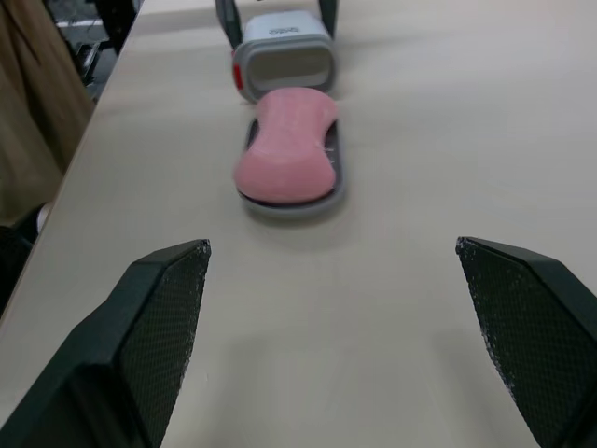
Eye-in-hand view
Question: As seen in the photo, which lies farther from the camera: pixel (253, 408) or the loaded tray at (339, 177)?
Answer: The farther one is the loaded tray at (339, 177).

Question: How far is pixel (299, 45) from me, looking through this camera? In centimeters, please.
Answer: About 23.3cm.

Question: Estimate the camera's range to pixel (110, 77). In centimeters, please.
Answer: It's about 31.5cm away.

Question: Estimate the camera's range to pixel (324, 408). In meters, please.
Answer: Approximately 0.107m.

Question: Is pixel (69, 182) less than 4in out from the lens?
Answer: No

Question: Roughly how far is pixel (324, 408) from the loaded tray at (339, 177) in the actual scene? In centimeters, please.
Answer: Roughly 10.9cm.

